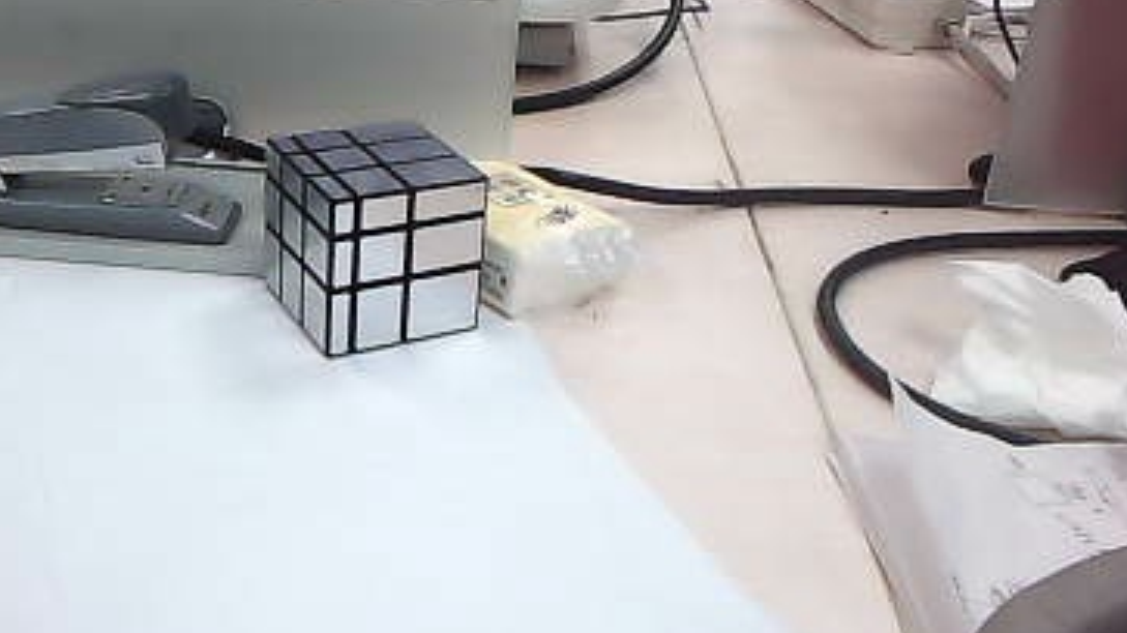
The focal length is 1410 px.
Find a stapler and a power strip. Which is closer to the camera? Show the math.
Stapler: pixel (76, 162), depth ≈ 52.7 cm
Power strip: pixel (889, 13), depth ≈ 80.5 cm
Comparison: 52.7 < 80.5
Answer: stapler
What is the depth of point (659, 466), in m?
0.422
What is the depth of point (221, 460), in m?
0.412
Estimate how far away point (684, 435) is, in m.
0.439
